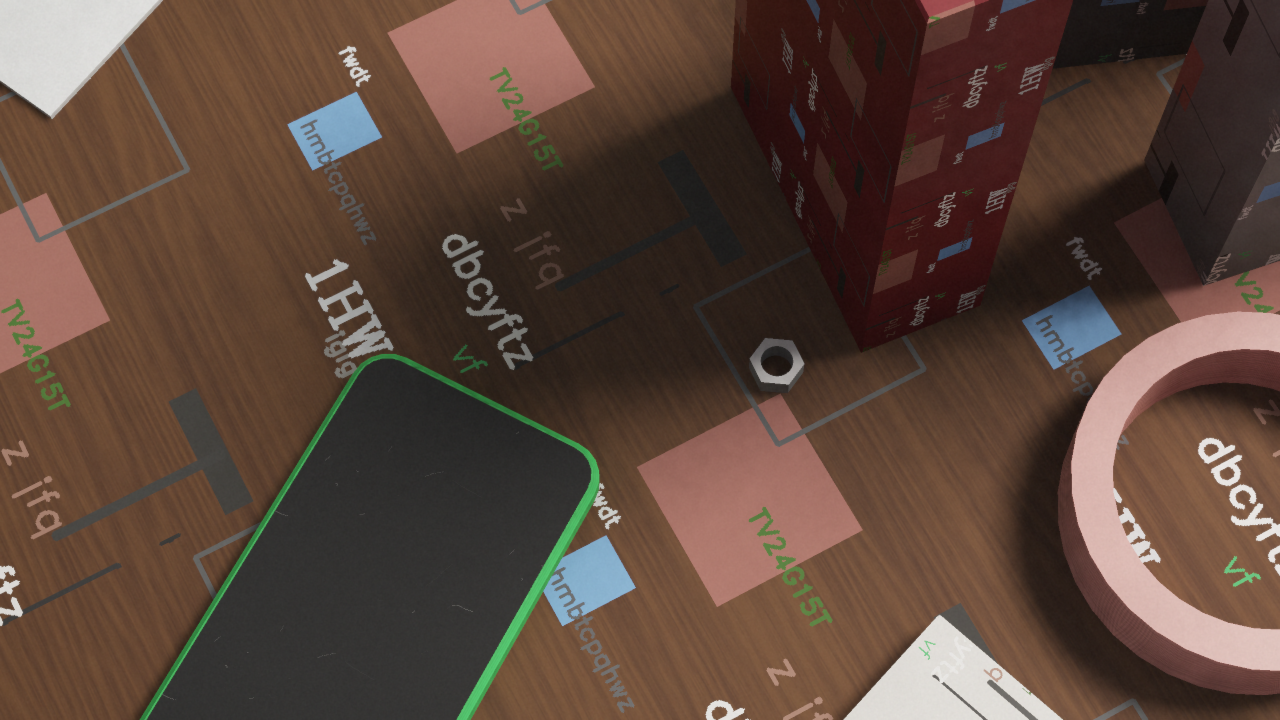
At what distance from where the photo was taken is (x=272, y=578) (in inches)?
25.54

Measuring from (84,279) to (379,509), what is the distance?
0.362ft

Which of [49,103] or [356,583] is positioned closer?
[356,583]

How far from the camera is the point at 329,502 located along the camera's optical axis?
2.154ft

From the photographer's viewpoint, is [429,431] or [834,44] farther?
[429,431]

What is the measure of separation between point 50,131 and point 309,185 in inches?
3.00

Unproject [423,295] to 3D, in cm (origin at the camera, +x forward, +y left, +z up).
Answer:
(68.8, 6.0, 1.8)

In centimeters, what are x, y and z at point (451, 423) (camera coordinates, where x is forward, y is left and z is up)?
(66.5, 5.0, -1.7)

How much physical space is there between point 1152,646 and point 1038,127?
15.6cm

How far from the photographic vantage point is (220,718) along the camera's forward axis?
0.635 metres

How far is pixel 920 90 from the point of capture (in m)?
0.542

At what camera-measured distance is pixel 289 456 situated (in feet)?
2.199

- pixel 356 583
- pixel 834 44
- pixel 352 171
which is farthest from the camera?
pixel 352 171

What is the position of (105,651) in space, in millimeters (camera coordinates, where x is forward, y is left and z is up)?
(650, 139, -76)

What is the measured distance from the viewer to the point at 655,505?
0.664 m

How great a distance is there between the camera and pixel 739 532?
26.04 inches

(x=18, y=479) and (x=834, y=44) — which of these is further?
(x=18, y=479)

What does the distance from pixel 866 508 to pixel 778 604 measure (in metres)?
0.036

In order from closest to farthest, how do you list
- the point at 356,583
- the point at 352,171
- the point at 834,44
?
the point at 834,44 → the point at 356,583 → the point at 352,171

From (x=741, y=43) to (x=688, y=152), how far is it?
4.0 centimetres

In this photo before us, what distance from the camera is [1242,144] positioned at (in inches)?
24.68

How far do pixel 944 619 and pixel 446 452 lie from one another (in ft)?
0.451

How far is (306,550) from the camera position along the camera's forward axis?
652mm
